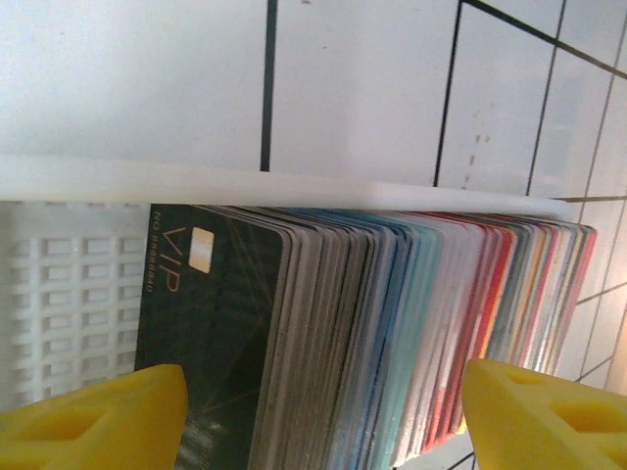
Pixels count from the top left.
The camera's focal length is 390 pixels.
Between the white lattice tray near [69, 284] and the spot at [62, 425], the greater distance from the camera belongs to the white lattice tray near [69, 284].
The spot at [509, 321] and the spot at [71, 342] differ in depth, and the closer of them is the spot at [71, 342].
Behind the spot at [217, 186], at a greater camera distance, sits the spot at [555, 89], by 16 cm.
